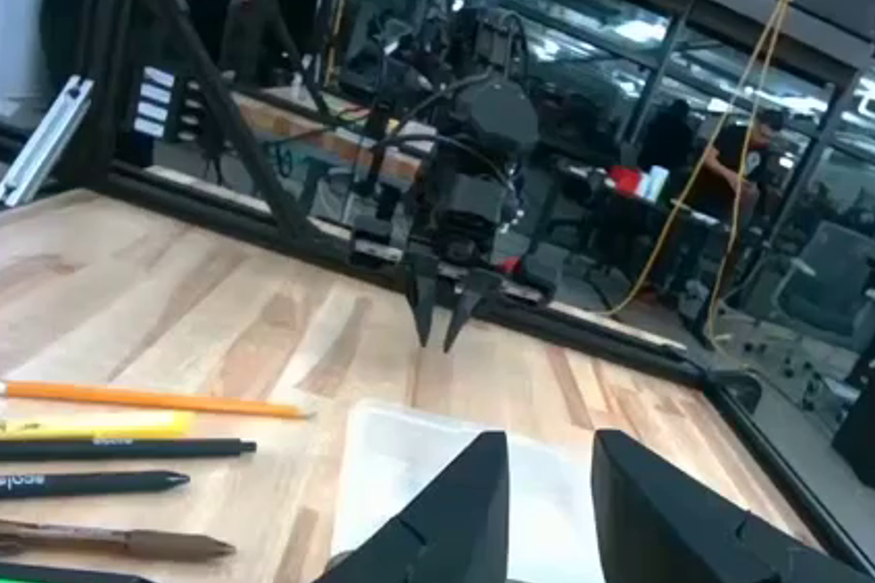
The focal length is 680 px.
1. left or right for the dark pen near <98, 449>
left
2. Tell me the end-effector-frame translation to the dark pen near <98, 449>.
left: 213 millimetres, down: 109 millimetres and forward: 204 millimetres
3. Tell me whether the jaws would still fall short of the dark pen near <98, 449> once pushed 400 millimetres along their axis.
no
